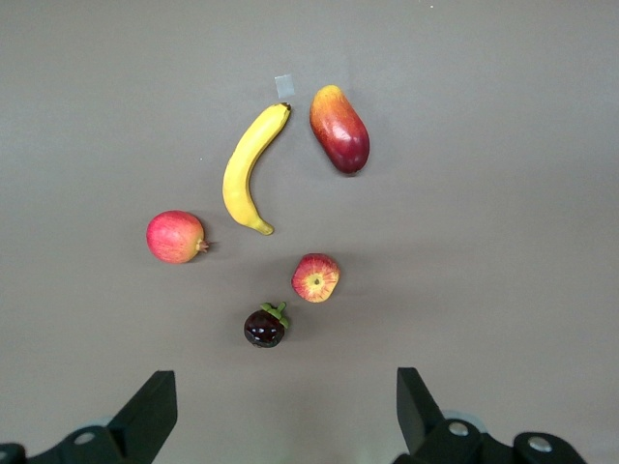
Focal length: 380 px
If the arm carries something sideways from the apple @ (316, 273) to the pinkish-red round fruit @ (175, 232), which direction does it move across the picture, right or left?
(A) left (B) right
A
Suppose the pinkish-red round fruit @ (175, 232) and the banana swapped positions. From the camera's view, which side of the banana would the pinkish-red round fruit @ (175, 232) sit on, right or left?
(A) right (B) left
A
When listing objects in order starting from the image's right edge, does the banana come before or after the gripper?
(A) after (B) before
A
